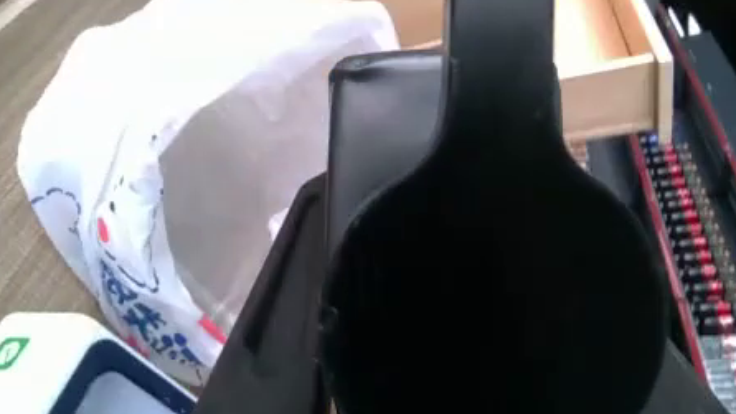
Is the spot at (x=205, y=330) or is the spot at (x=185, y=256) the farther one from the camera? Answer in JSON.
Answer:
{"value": "spot at (x=185, y=256)"}
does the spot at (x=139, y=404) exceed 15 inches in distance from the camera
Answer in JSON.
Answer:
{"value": false}
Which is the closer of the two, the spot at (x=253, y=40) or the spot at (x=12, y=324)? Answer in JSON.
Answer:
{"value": "spot at (x=12, y=324)"}
